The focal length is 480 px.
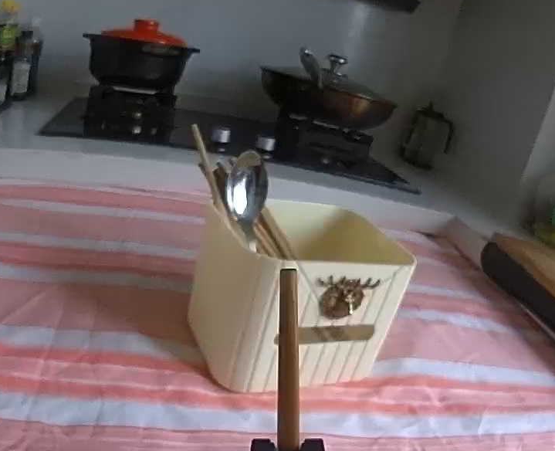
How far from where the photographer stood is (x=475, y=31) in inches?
48.64

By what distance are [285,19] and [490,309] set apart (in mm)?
945

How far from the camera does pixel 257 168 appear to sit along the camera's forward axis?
410 mm

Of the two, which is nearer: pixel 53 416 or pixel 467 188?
pixel 53 416

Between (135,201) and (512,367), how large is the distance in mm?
564

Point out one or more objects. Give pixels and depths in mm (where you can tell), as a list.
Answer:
- wooden chopstick (287, 408)
- striped table (17, 439): 264 mm

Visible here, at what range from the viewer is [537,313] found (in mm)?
646

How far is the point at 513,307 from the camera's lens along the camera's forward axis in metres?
0.699

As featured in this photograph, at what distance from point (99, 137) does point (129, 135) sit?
64 mm

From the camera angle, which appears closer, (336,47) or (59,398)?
(59,398)

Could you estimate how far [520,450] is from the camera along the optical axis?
37.6cm

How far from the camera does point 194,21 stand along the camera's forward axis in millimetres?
1178

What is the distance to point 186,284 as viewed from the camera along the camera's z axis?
50.4cm

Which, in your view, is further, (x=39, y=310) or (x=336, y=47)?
(x=336, y=47)

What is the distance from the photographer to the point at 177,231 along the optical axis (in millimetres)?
629

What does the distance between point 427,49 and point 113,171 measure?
1.056 metres

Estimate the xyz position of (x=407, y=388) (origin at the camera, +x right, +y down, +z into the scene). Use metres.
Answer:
(0.127, 0.153, 0.428)

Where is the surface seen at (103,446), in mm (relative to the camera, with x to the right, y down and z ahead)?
(-120, 144, 281)
